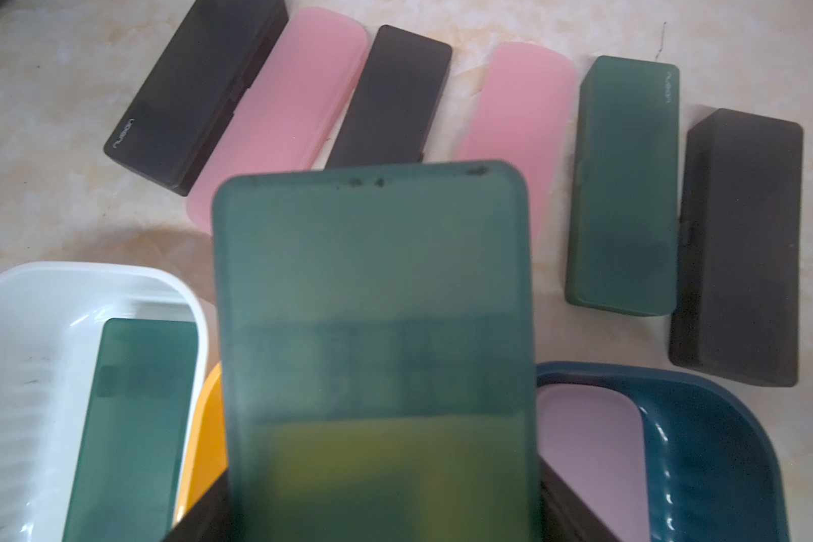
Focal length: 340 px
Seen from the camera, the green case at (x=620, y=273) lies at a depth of 25.8 centimetres.
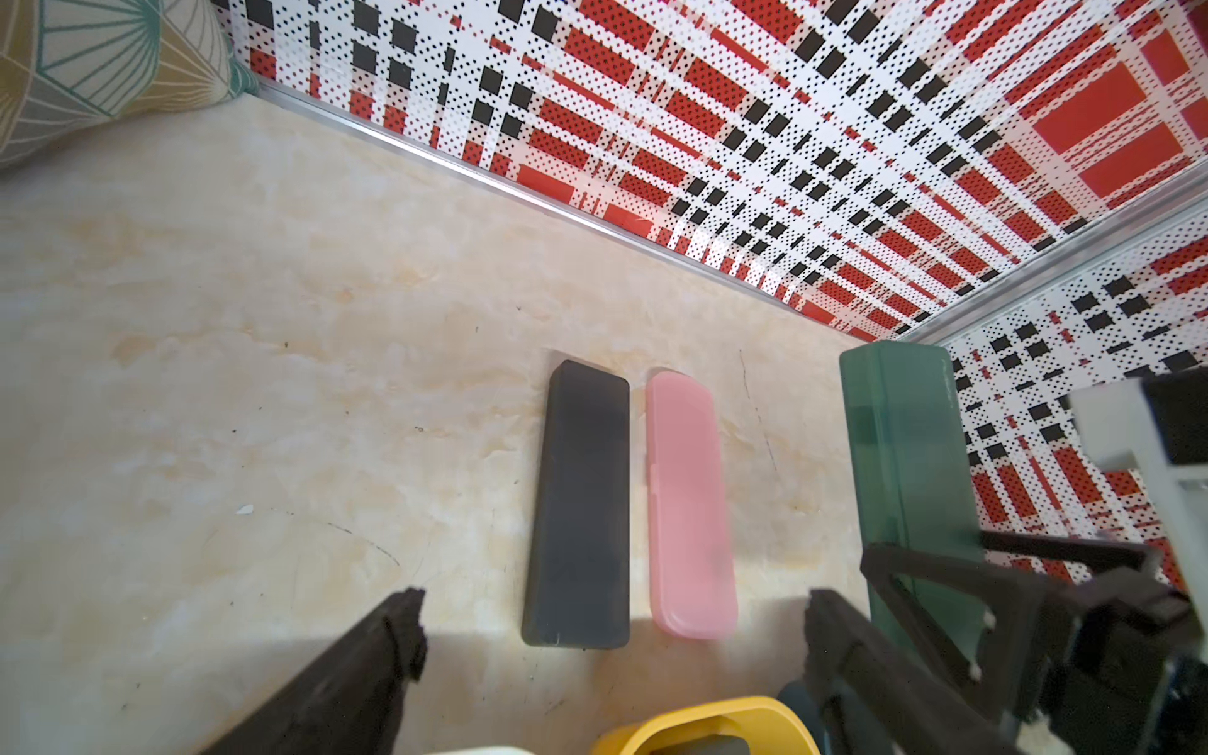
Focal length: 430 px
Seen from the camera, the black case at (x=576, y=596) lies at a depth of 27.5 centimetres.
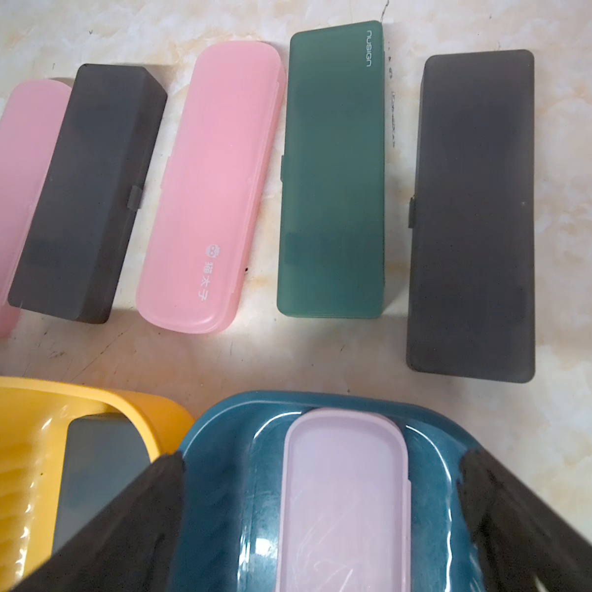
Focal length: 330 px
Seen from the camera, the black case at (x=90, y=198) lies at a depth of 26.8 centimetres.
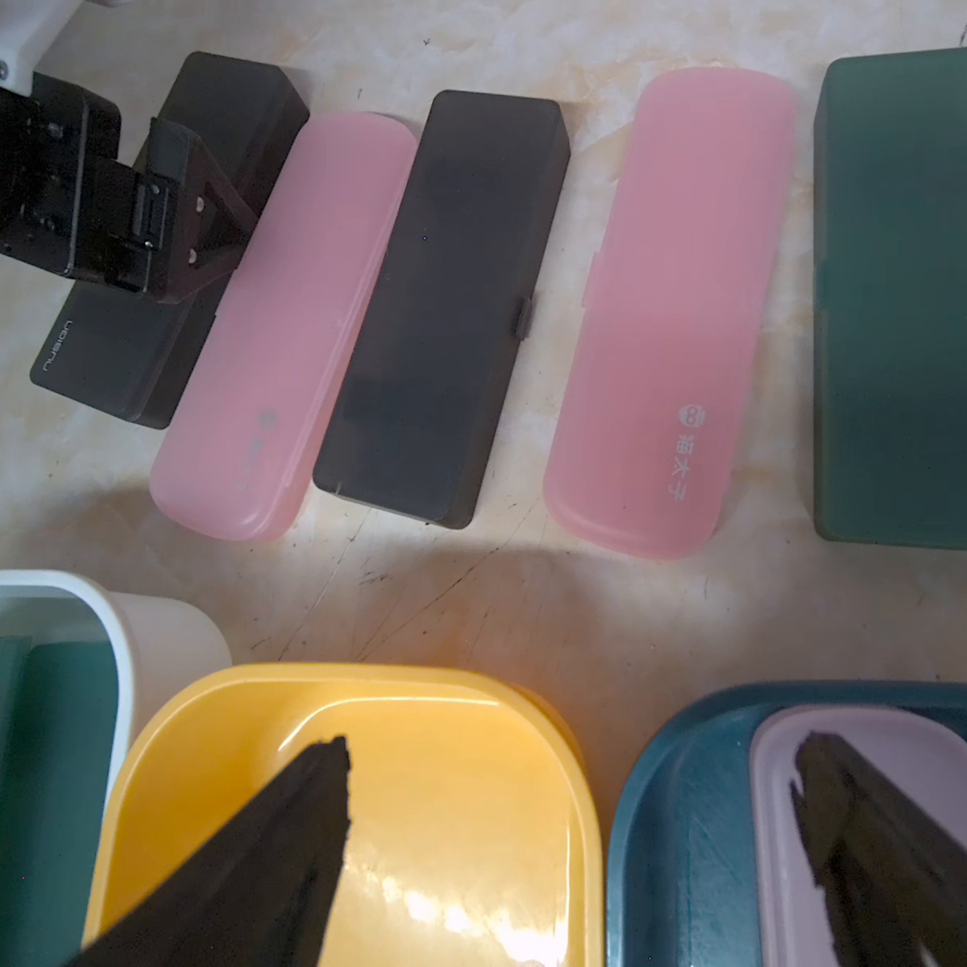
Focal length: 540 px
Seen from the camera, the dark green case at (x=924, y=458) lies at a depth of 20.7 centimetres.
